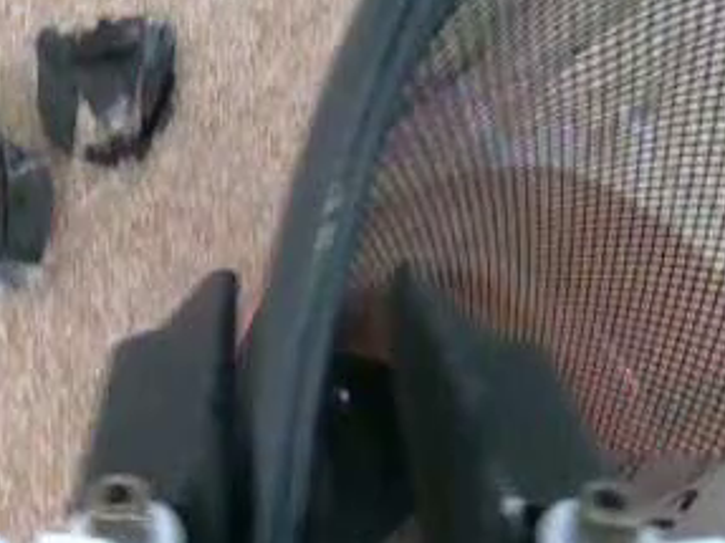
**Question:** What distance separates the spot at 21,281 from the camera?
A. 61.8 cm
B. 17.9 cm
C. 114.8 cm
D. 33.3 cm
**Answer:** D. 33.3 cm

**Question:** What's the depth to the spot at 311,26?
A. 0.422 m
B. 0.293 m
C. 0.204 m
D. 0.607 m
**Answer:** A. 0.422 m

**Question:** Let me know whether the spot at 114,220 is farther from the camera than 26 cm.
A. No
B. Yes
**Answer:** B. Yes

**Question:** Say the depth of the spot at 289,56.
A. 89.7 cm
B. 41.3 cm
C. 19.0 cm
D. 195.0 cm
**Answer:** B. 41.3 cm

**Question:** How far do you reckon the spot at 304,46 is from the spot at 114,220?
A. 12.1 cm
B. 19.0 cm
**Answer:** A. 12.1 cm

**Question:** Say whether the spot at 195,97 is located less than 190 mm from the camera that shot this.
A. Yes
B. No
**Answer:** B. No

